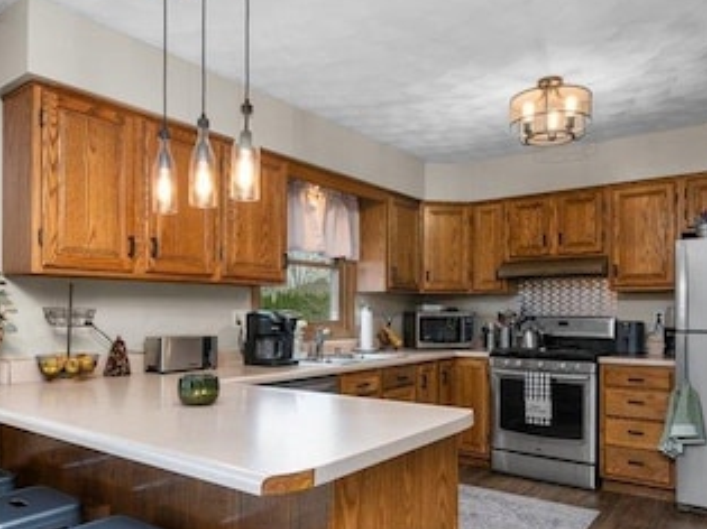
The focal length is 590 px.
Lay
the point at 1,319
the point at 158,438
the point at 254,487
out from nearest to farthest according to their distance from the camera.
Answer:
the point at 254,487 → the point at 158,438 → the point at 1,319

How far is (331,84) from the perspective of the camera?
3.43 meters

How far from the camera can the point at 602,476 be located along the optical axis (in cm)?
397

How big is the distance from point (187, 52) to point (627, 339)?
140 inches

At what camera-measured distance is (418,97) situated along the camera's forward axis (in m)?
3.63

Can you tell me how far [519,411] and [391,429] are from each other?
3048 mm

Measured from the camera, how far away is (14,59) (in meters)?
2.49

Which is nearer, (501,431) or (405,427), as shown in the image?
(405,427)

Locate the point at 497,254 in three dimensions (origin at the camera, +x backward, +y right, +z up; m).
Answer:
(-4.98, 1.20, 0.07)

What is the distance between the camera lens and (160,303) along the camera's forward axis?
3249mm

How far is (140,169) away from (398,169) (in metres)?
2.50

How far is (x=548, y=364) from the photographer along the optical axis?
4151 mm

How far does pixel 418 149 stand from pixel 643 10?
236cm

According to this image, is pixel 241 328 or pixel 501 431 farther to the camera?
pixel 501 431

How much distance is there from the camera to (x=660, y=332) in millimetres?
4360

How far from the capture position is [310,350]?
4.20 meters

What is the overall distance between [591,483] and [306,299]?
2397 millimetres

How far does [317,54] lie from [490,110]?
1338mm

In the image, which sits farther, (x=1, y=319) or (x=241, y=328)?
(x=241, y=328)

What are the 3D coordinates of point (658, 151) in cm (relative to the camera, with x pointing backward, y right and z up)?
(-432, 218, 79)

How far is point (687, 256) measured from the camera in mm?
3638

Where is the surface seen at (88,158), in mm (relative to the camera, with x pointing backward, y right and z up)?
(-2631, -1175, 463)

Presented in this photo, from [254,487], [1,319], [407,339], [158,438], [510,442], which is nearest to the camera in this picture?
[254,487]
